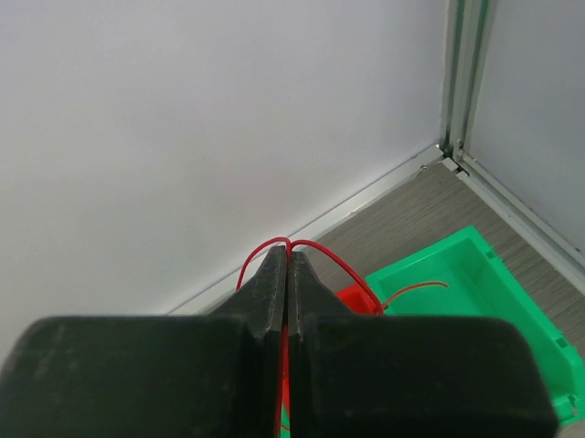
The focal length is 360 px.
[request] Distance of the point at (348, 179) from camera < 72 cm? (Y/N)
[reply] Y
[request] Tell me the distance from the viewpoint to the point at (183, 132). Give it in centimetres.
[reply] 31.3 cm
[request] how far away is the point at (346, 162) from the camera in this shot
Give it in centimetres.
[reply] 45.4 cm
[request] How far is the point at (89, 236) from the point at (348, 179) in centimetres?
[reply] 31.5 cm
[request] Judging from the image, how far is the point at (346, 162) from the point at (27, 105) in centimetres?
[reply] 32.7 cm
[request] Give me the depth of the point at (89, 236). Give it in centimetres.
[reply] 34.8 cm
